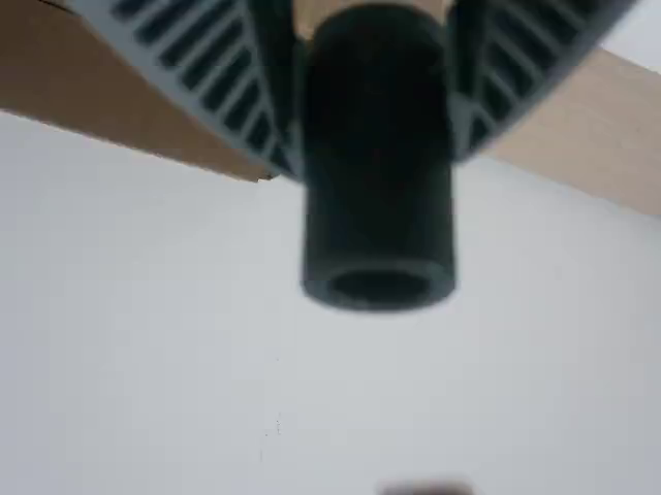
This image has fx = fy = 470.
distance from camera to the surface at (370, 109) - 8.4 cm
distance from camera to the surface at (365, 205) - 8.1 cm
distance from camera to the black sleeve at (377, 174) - 8.3 cm
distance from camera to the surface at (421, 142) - 8.5 cm
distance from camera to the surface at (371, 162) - 8.3 cm
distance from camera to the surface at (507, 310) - 39.3 cm
